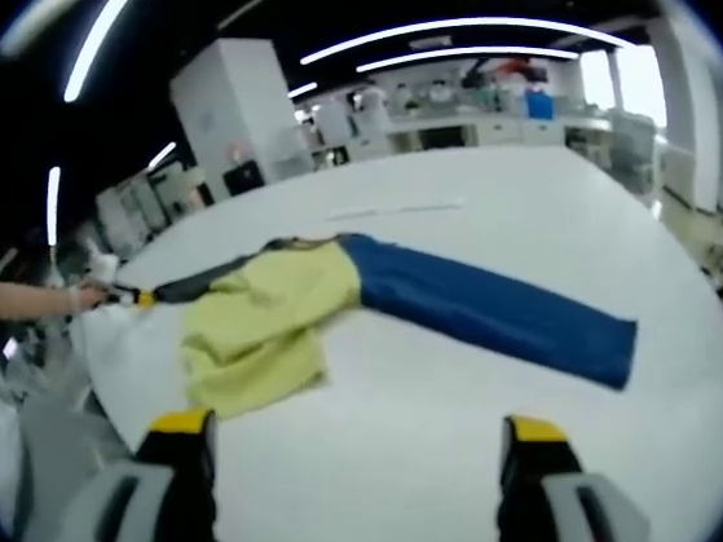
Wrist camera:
Question: Camera-wise, the point at (366, 358) or the point at (488, 263), which is closer?
Answer: Going with the point at (366, 358).

Question: The point at (391, 314) vs the point at (212, 258), which is nearer the lens?
Answer: It looks like the point at (391, 314) is nearer.

Question: checking depth order, the point at (241, 185) or the point at (146, 193) nearer the camera?
Answer: Looks like the point at (241, 185).

